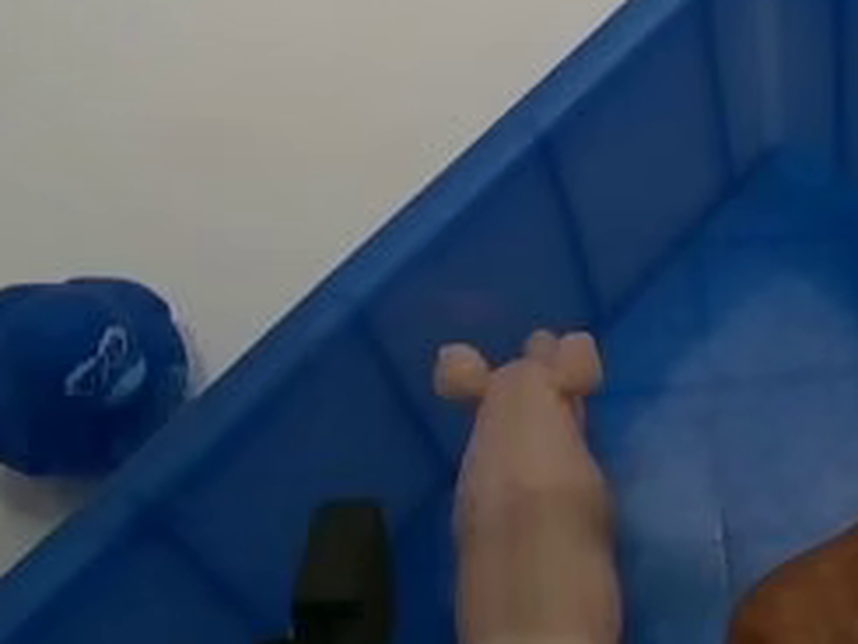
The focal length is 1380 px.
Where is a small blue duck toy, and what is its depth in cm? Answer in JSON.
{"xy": [71, 365], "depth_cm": 28.1}
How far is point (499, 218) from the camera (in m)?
0.261
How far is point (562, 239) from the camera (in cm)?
28.1
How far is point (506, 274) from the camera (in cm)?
27.1
